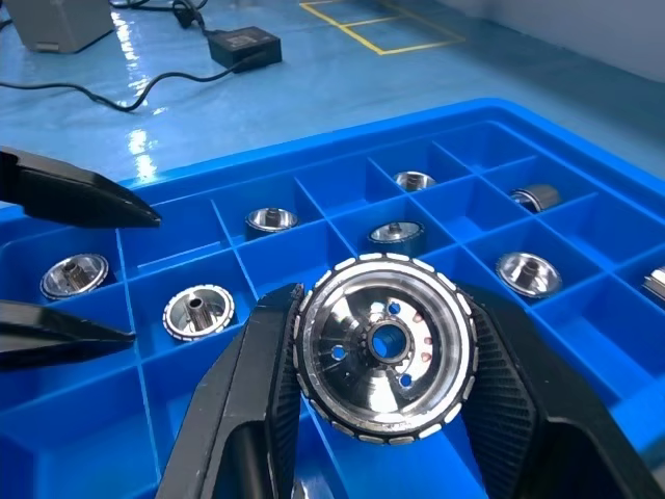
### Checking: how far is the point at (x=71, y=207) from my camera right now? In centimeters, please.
approximately 15.8 cm

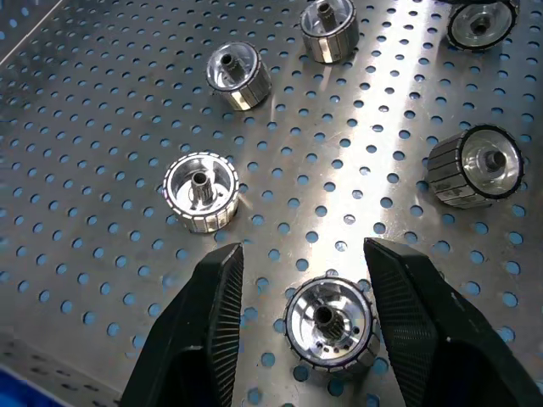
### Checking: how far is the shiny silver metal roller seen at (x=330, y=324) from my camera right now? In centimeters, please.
approximately 13.2 cm

